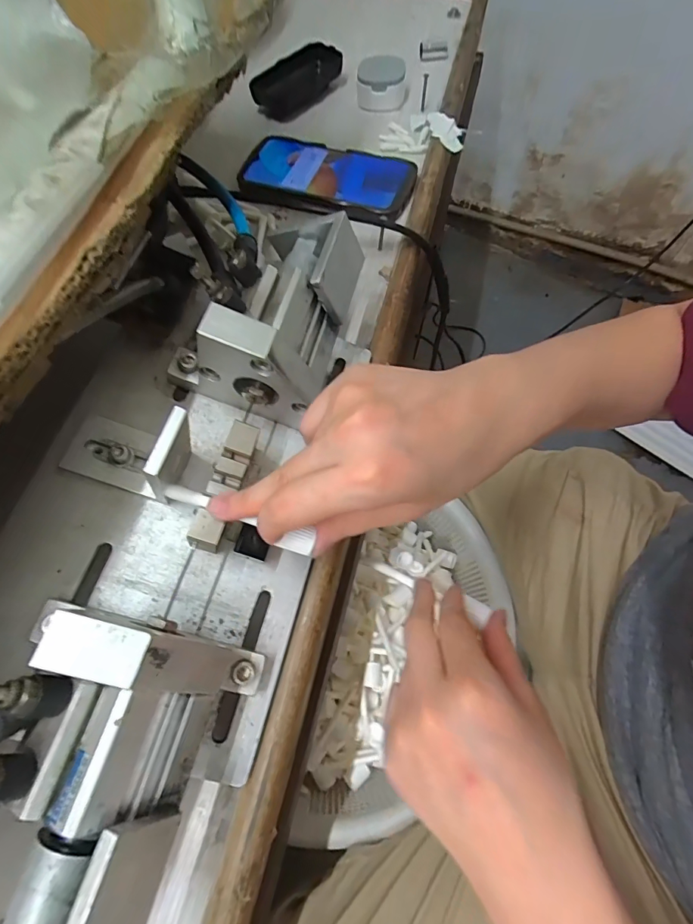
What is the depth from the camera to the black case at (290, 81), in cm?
48.4
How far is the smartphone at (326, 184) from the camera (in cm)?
42.4
